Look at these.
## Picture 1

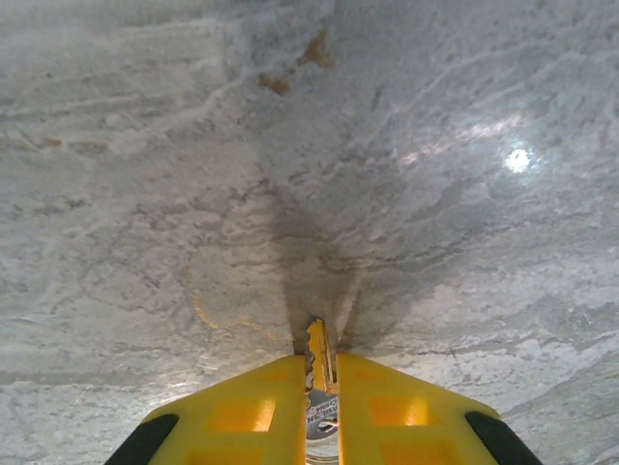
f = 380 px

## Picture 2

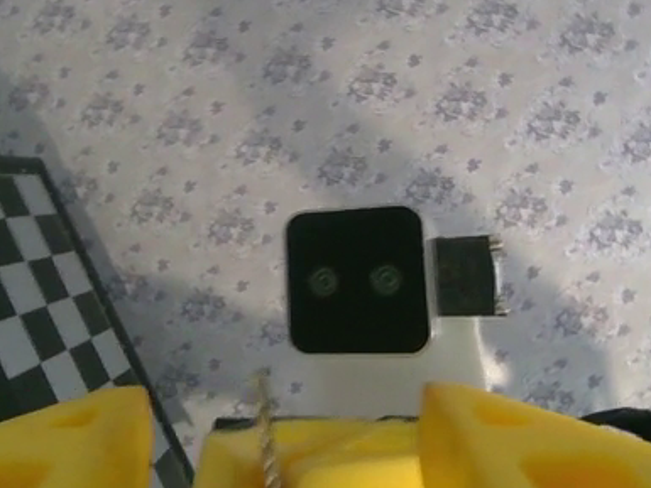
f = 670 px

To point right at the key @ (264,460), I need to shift 0.1 inches to the left and 0.4 inches down.
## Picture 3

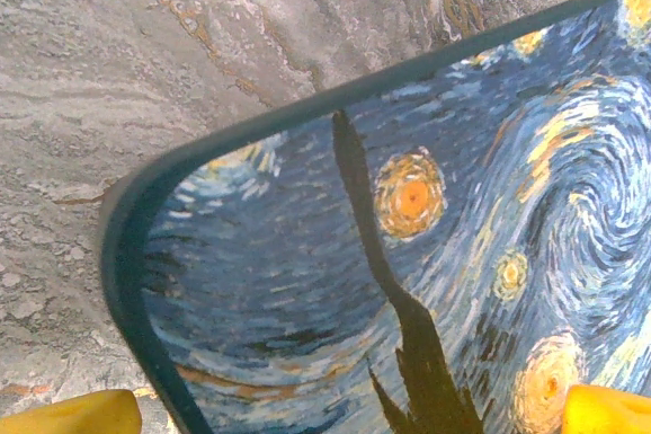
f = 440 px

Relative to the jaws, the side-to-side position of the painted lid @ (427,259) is 0.5 inches to the right.
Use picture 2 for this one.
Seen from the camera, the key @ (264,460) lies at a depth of 4.0 inches.
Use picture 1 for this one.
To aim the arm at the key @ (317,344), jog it 0.0 inches to the left and 0.5 inches up.
